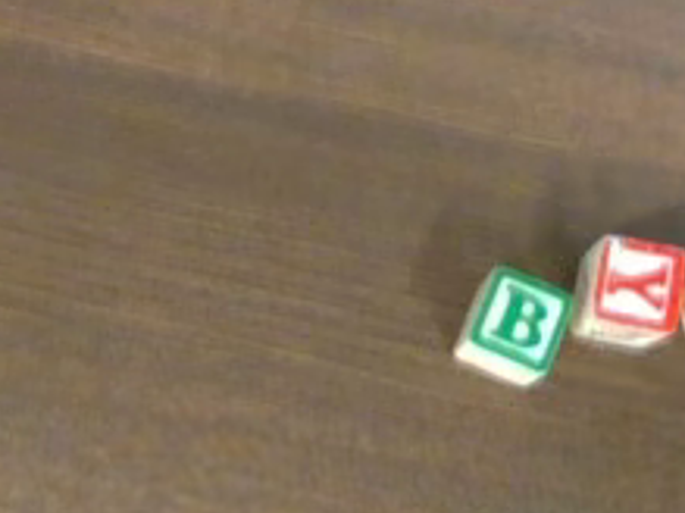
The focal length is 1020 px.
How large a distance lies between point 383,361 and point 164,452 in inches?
3.44

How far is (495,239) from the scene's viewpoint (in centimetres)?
39.2

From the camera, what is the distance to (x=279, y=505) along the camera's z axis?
362 mm

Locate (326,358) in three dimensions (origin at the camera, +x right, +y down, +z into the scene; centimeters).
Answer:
(-0.6, 3.9, 37.7)

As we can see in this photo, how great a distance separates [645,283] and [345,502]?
131 millimetres

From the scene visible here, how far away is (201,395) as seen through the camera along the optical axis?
371 mm

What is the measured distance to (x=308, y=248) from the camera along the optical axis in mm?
388

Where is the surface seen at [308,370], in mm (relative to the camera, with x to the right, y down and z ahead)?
(-13, 43, 375)

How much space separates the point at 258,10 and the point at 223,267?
0.105m

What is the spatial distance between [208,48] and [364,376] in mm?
143

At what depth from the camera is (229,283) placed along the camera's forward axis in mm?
383

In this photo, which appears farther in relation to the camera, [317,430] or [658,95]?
[658,95]

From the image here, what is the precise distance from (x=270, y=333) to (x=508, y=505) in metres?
0.108

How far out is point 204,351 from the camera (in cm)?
37.6

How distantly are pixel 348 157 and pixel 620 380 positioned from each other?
133 millimetres

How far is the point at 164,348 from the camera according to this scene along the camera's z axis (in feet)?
1.232

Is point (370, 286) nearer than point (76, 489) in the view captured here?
No

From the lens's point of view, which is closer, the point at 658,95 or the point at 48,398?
the point at 48,398

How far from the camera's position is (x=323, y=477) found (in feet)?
1.198

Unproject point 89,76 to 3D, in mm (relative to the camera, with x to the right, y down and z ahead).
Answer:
(-99, -69, 403)

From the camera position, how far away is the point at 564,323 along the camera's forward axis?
35.2 cm
